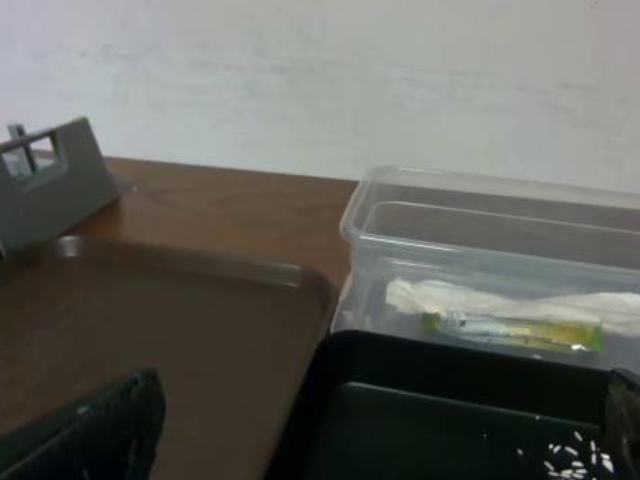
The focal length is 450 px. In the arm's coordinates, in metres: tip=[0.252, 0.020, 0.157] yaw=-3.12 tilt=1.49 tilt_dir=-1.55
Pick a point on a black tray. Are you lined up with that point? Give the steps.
Black tray: at (421, 416)
Spot straight below the gripper: below the image
Offset right in the image ≈ 0.033 m
Offset up in the image ≈ 0.134 m
Image right, in the arm's axes = (cos(yaw), sin(yaw)) = (cos(-3.12), sin(-3.12)) = (-1.000, -0.022)
Image up, in the arm's axes = (-sin(yaw), cos(yaw)) = (0.022, -1.000)
Move = offset right × image right + offset up × image up = 0.033 × (-1.000, -0.022) + 0.134 × (0.022, -1.000) = (-0.030, -0.135) m
New position = tip + move = (0.252, 0.020) + (-0.030, -0.135) = (0.222, -0.115) m
Length of the move = √((-0.030)² + (-0.135)²) = 0.138 m
Lined up (within 0.02 m)? 0.138 ≥ 0.02, so no
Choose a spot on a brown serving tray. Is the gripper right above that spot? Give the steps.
Brown serving tray: at (89, 309)
Spot straight below the gripper: below the image
Offset right in the image ≈ -0.229 m
Offset up in the image ≈ 0.216 m
Image right, in the arm's axes = (cos(yaw), sin(yaw)) = (cos(-3.12), sin(-3.12)) = (-1.000, -0.022)
Image up, in the arm's axes = (-sin(yaw), cos(yaw)) = (0.022, -1.000)
Move = offset right × image right + offset up × image up = -0.229 × (-1.000, -0.022) + 0.216 × (0.022, -1.000) = (0.234, -0.211) m
New position = tip + move = (0.252, 0.020) + (0.234, -0.211) = (0.486, -0.191) m
Length of the move = √(0.234² + (-0.211)²) = 0.315 m
Lined up (within 0.02 m)? 0.315 ≥ 0.02, so no
